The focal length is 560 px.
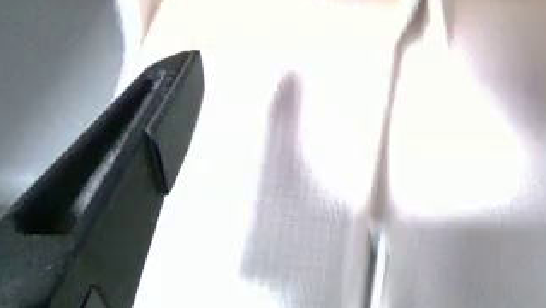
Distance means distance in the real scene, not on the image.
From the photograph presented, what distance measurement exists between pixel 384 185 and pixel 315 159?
2.1 centimetres

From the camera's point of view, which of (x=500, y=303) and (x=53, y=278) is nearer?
(x=53, y=278)

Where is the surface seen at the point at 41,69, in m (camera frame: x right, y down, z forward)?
(-0.071, -0.027, 0.188)

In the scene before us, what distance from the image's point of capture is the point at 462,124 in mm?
159

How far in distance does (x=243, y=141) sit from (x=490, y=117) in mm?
72

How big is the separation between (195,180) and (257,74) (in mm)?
37

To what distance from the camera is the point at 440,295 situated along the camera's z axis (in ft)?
0.47

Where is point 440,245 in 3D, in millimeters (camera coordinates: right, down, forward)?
(44, 24, 146)

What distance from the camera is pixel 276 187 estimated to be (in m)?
0.16

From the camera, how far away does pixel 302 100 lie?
0.17 m

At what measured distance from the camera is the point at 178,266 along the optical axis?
6.04 inches

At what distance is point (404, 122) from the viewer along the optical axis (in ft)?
0.53

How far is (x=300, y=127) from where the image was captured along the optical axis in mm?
166

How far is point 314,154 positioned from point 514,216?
0.192 feet

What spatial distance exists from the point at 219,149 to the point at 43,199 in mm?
82

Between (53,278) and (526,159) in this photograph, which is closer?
(53,278)

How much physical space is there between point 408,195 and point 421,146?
0.052ft

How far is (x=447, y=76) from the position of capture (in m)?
0.17

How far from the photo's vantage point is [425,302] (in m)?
0.14

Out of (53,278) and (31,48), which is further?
(31,48)

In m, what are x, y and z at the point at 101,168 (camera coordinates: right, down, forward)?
(-0.025, 0.002, 0.089)
